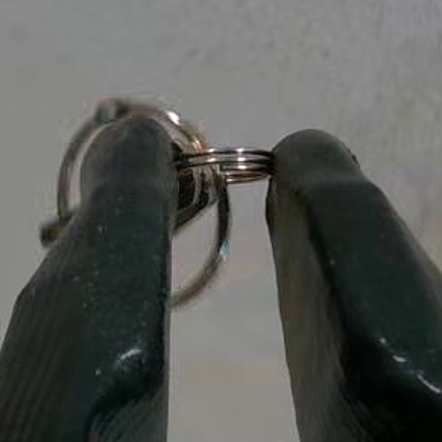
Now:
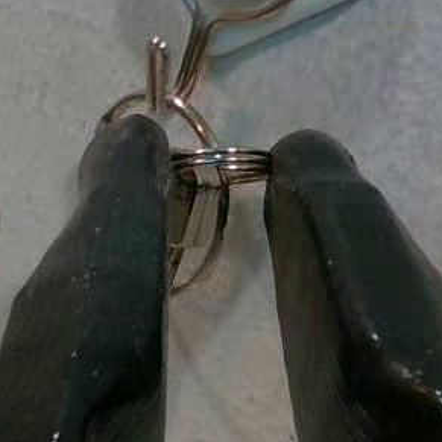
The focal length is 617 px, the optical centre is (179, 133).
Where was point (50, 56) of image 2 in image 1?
out of view
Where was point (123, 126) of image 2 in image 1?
on the gripper
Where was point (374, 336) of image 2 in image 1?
on the gripper
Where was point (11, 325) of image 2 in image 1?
on the gripper
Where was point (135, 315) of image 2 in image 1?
on the gripper
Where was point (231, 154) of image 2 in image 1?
moved
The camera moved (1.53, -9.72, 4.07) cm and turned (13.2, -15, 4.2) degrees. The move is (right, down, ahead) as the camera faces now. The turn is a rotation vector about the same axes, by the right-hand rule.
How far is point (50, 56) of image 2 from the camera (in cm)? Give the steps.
Same point in image 1: out of view, so can't triangulate
Depth by eye ≈ 15.2 cm
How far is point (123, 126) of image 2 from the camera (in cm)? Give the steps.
Same point in image 1: it moves with the camera, so can't triangulate
Depth by eye ≈ 10.7 cm
